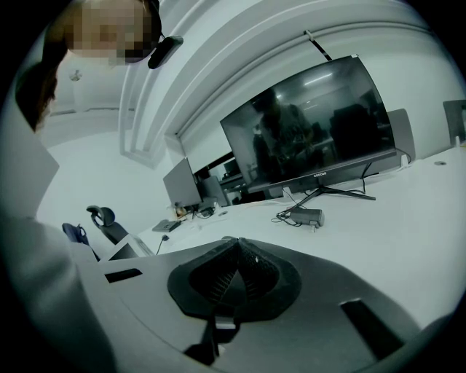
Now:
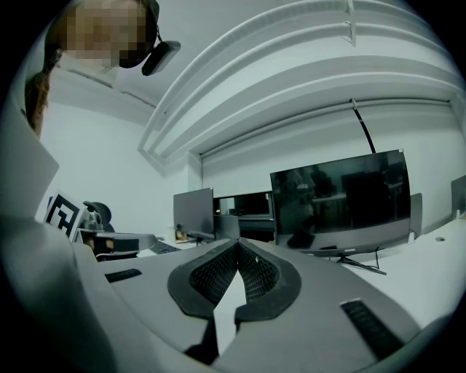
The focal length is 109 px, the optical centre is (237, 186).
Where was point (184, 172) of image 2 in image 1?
[167, 156]
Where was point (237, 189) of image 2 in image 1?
[216, 153]
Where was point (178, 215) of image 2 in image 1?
[172, 194]
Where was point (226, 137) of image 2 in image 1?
[191, 108]
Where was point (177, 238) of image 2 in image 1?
[178, 215]
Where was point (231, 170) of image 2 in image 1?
[207, 137]
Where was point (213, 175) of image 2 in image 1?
[194, 148]
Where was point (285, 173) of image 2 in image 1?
[232, 115]
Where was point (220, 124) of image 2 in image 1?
[182, 98]
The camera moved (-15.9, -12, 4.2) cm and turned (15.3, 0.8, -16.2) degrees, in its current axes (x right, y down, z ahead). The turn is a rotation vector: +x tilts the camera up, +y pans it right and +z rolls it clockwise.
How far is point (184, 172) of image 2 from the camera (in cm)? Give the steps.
Match in image 1: (167, 156)
Lens distortion: too large to triangulate
Estimated depth ≈ 129.2 cm
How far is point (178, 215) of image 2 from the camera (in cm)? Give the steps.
Match in image 1: (172, 194)
Lens distortion: too large to triangulate
Estimated depth ≈ 96.5 cm
